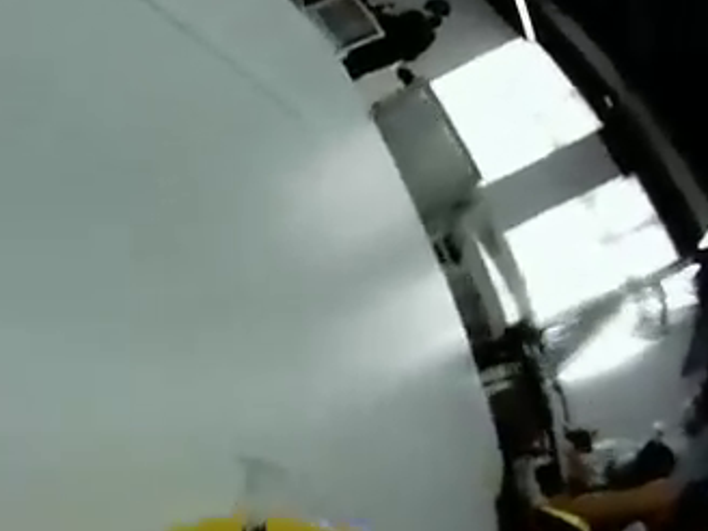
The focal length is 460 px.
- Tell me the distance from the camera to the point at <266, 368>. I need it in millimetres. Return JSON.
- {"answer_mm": 236}
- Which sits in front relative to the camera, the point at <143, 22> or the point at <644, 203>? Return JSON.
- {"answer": "point at <143, 22>"}
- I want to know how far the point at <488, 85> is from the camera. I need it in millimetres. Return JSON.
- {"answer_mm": 5005}
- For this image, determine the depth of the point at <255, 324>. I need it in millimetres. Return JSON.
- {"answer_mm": 244}
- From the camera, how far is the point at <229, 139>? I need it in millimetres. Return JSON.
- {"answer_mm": 319}
